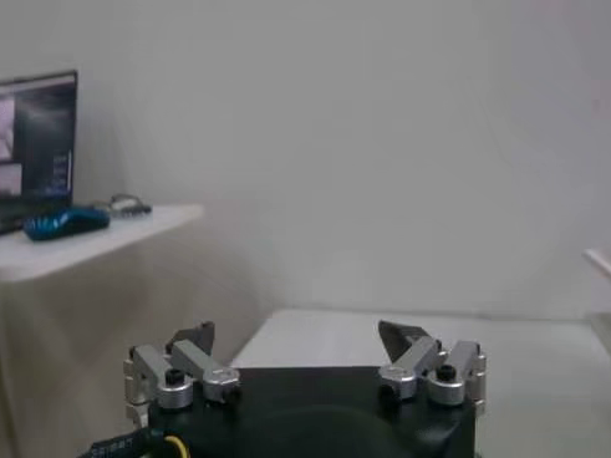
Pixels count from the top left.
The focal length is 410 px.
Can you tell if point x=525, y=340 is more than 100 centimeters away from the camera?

No.

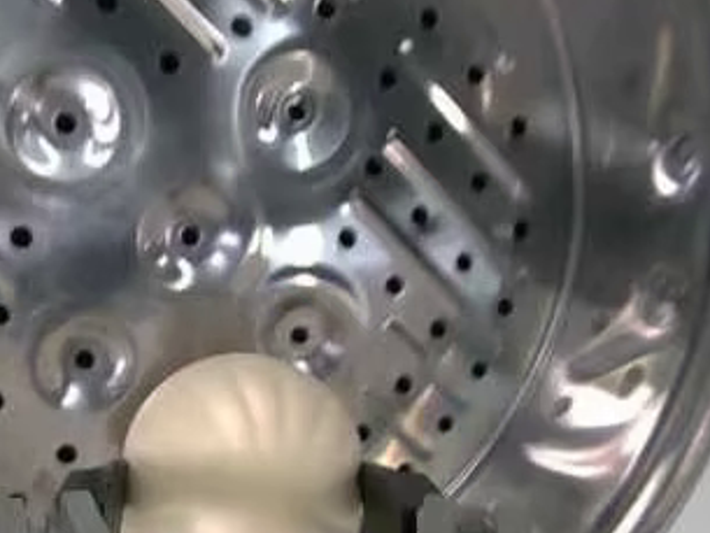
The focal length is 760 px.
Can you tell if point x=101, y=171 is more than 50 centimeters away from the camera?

No.

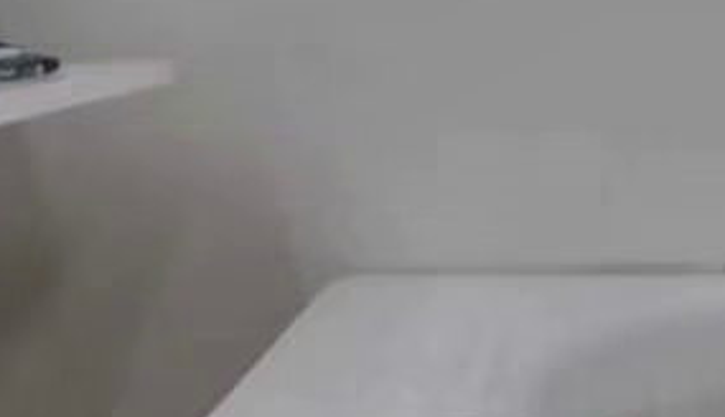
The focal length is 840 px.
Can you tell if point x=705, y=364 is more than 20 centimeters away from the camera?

Yes.

